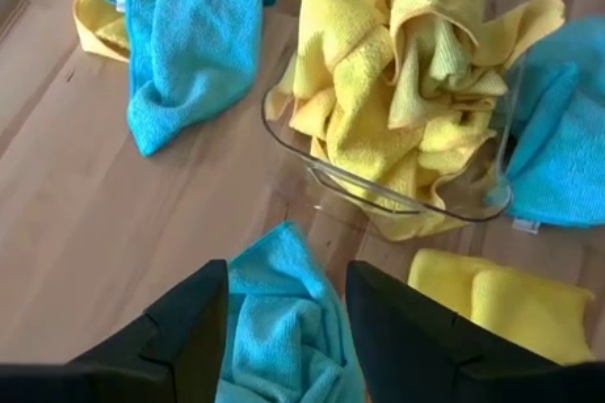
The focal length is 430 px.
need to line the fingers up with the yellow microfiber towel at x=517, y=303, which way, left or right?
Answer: Right
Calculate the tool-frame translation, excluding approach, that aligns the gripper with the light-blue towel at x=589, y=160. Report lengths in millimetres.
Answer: 263 millimetres to the right / 25 millimetres down
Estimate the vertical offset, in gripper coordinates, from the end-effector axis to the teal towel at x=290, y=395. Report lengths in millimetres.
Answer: 150 millimetres down
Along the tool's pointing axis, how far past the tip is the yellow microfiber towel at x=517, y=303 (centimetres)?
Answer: 18.1 centimetres
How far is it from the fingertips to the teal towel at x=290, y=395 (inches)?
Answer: 7.5 inches
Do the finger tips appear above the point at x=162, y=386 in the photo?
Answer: Yes
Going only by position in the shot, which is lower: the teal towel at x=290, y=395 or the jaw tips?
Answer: The teal towel at x=290, y=395
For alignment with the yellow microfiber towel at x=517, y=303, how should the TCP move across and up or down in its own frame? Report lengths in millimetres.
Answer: 190 millimetres to the right / 122 millimetres down
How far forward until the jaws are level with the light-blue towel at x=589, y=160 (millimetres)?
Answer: 240 millimetres
